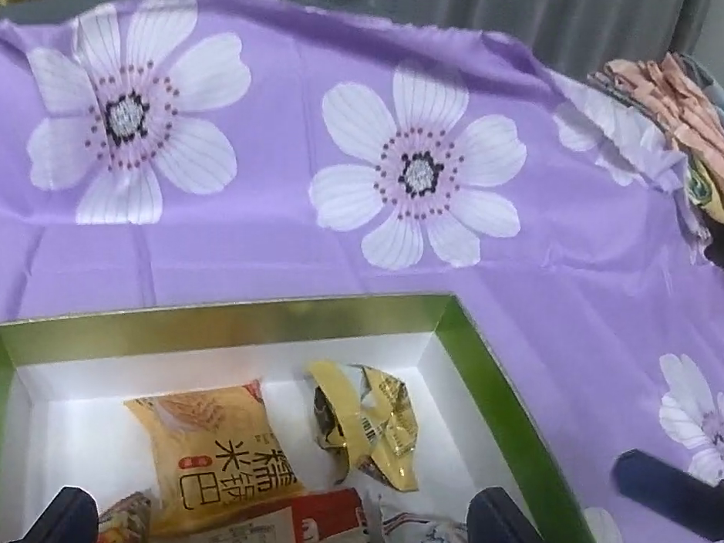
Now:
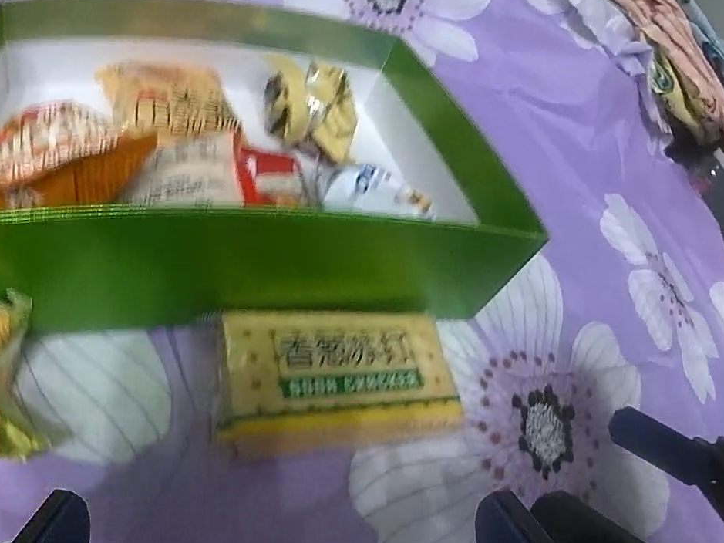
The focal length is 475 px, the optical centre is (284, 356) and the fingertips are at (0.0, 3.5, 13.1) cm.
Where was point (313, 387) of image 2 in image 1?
out of view
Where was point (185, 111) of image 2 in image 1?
[234, 474]
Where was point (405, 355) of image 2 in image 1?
out of view
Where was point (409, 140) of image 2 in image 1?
[466, 412]
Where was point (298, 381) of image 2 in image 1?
out of view
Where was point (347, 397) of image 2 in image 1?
out of view
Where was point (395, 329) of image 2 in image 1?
out of view
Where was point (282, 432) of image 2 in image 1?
out of view
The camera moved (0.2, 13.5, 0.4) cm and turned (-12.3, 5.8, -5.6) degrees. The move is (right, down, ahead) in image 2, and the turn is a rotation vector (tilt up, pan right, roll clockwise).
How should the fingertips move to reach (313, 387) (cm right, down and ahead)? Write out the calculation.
In image 1: out of view, so can't triangulate
Depth ~ 17.9 cm
Right of the camera = (x - centre x) * depth / focal length = (313 - 284) * 17.9 / 475 = 1.1 cm
Down from the camera = (y - centre y) * depth / focal length = (387 - 356) * 17.9 / 475 = 1.2 cm
Offset = (right, down, depth) - fingertips = (1.1, 1.2, 17.9) - (0.0, 3.5, 13.1) = (1.1, -2.3, 4.8) cm
Is that point where the fingertips would close? no
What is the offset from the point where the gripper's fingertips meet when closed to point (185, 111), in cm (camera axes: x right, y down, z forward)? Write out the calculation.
In image 1: (234, 474)
Lens distortion: too large to triangulate
Depth ~ 22.1 cm
Right of the camera ~ -5.2 cm
Down from the camera ~ -12.8 cm
Offset = (right, down, depth) - fingertips = (-5.2, -12.8, 22.1) - (0.0, 3.5, 13.1) = (-5.2, -16.3, 9.0) cm
Is that point where the fingertips would close? no
